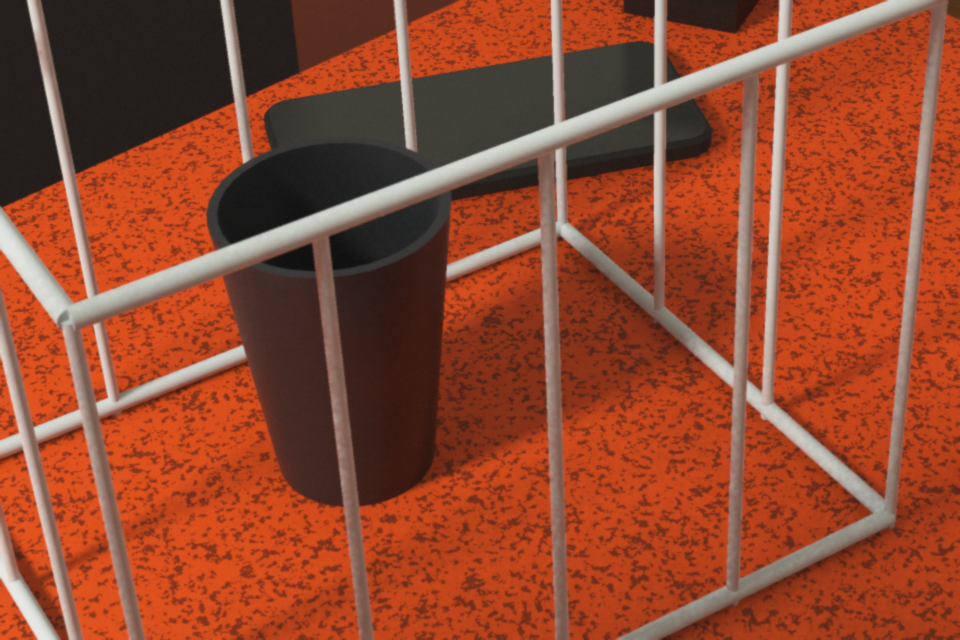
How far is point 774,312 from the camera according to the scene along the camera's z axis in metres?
0.617

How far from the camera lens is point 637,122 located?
30.02 inches

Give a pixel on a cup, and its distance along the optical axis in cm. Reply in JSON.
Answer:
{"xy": [369, 313], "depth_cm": 56.9}

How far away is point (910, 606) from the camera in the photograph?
57.9 centimetres

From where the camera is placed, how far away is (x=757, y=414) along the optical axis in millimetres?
645

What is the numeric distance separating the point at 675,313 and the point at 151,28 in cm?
59.9

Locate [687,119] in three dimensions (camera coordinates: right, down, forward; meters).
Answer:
(0.075, -0.072, 0.762)

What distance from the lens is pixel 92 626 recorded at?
0.588 metres

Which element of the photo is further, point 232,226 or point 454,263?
point 454,263

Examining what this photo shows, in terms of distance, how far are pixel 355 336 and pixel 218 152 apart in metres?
0.222

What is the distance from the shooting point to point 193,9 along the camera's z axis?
1.218 metres

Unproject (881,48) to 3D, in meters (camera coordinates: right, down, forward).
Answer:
(0.154, -0.104, 0.811)

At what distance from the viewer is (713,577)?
0.591 metres

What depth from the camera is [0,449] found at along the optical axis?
641mm

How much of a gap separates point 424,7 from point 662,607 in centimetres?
179.3

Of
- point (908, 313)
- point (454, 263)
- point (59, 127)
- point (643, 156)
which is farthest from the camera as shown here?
point (643, 156)

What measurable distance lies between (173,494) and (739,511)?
0.573ft

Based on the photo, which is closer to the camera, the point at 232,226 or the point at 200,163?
the point at 232,226
